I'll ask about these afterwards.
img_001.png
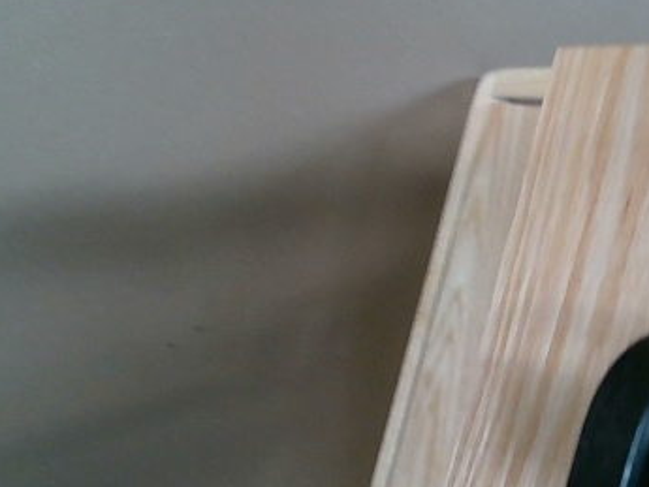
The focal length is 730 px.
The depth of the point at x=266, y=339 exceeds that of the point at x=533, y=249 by 15.7 centimetres.
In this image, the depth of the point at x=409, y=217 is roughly 37.8 centimetres.
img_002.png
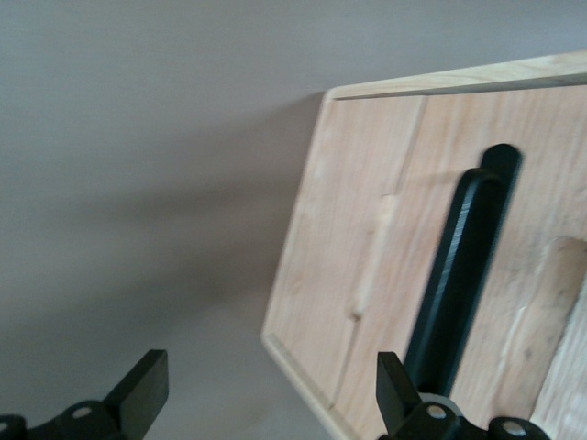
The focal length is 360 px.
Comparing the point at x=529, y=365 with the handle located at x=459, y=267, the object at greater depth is the point at x=529, y=365.
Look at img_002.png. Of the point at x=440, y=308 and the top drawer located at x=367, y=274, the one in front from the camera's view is the point at x=440, y=308.
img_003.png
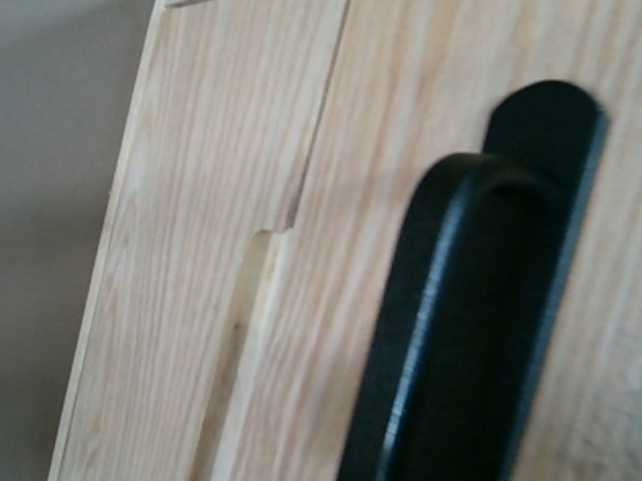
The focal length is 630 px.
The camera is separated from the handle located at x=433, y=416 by 14.0 centimetres.
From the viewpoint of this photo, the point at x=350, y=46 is 19.9 centimetres away.
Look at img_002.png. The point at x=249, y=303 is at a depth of 46.6 centimetres.
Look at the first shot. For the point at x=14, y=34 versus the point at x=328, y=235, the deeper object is the point at x=328, y=235.
